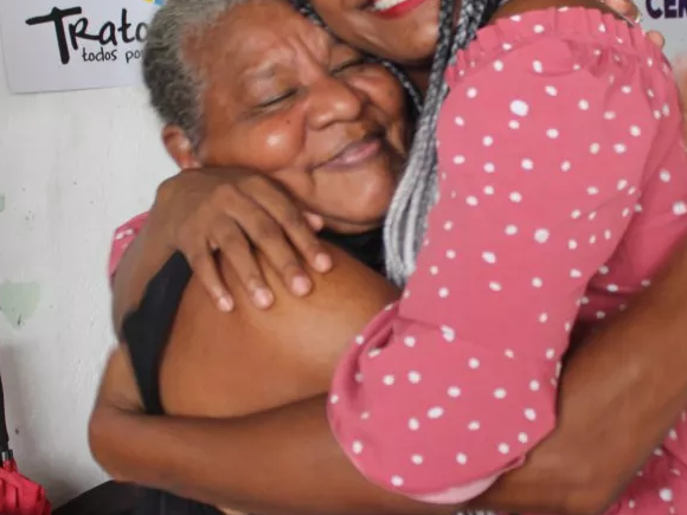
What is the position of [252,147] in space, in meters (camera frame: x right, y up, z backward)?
(-0.09, 0.12, -1.42)

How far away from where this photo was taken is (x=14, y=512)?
2.36 m

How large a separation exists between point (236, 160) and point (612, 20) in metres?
0.51

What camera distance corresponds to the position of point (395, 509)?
1085mm

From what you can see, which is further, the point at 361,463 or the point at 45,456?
the point at 45,456

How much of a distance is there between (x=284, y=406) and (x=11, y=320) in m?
1.60

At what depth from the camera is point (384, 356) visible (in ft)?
3.30

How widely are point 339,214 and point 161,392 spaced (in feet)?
0.84

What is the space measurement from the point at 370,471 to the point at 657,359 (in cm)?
25

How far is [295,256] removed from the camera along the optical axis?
120cm

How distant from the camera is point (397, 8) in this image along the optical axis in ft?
4.30

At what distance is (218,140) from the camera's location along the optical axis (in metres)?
1.46

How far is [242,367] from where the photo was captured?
1.22 m

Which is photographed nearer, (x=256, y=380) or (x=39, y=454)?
(x=256, y=380)

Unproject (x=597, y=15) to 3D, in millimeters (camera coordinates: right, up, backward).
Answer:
(200, 191, -1039)

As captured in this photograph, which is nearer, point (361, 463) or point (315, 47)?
point (361, 463)

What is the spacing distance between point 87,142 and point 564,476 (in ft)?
5.88

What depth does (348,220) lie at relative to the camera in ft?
4.61

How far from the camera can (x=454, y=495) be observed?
1.04 m

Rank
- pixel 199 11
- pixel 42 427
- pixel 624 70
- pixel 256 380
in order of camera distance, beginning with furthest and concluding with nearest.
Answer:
pixel 42 427
pixel 199 11
pixel 256 380
pixel 624 70

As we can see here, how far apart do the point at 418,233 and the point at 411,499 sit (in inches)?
10.9

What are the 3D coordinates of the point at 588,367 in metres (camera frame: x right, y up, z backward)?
(0.20, -0.09, -1.07)

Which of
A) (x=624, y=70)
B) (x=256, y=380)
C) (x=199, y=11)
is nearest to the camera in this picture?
(x=624, y=70)
